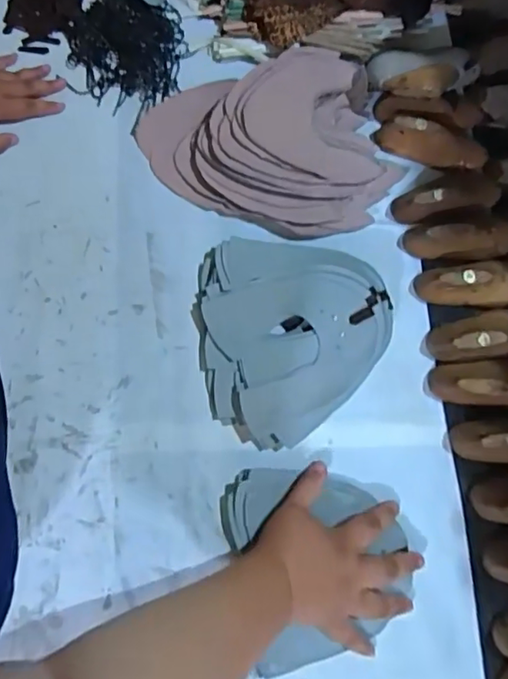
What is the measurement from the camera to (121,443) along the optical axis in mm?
619

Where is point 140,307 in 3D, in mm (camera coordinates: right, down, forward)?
(-133, -43, 626)

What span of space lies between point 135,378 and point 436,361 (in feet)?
1.128

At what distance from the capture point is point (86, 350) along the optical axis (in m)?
0.610

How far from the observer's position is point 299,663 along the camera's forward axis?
25.38 inches

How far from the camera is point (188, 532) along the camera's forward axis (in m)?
0.631

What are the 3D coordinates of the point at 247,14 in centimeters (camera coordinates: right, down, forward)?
(-0.4, -41.9, 62.9)

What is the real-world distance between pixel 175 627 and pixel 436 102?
2.003ft

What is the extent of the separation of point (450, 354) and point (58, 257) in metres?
0.447

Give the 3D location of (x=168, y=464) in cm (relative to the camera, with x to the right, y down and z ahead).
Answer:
(-9.7, 11.8, 62.8)

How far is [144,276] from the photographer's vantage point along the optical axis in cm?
62.9

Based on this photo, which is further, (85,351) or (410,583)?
(410,583)

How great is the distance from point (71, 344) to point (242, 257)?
0.704 ft

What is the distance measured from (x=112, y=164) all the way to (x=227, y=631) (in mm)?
463

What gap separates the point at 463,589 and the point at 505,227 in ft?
1.260

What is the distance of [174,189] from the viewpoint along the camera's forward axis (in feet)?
2.100

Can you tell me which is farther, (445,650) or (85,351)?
(445,650)

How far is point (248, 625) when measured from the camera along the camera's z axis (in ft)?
1.728

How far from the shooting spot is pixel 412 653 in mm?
672

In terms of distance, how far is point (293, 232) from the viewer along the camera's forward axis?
0.655 metres
